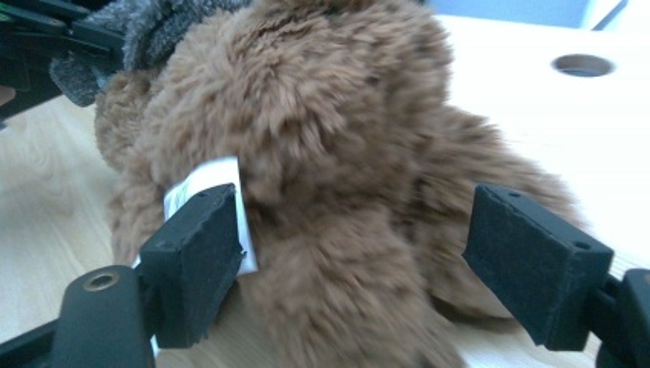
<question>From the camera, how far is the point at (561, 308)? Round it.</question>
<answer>0.07 m</answer>
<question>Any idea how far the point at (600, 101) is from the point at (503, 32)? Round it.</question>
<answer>0.17 m</answer>
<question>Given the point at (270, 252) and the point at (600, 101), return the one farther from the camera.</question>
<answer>The point at (600, 101)</answer>
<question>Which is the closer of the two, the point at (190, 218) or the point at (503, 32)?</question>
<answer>The point at (190, 218)</answer>
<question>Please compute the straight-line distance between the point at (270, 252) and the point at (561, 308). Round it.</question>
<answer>0.09 m</answer>
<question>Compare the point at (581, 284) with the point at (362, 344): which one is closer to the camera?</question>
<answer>The point at (581, 284)</answer>
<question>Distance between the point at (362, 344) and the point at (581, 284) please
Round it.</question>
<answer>0.07 m</answer>
